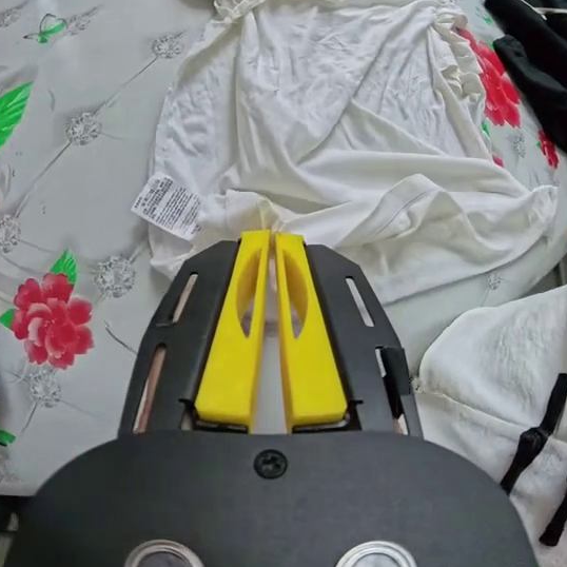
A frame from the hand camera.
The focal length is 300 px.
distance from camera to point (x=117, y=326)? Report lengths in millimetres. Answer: 200 millimetres
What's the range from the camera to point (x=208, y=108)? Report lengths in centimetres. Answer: 21.6 centimetres
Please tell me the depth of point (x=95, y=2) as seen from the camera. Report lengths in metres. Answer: 0.176 metres
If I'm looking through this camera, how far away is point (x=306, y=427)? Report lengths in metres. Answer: 0.067 metres
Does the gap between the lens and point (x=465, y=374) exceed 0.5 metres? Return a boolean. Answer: false
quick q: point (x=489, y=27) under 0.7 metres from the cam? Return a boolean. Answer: true
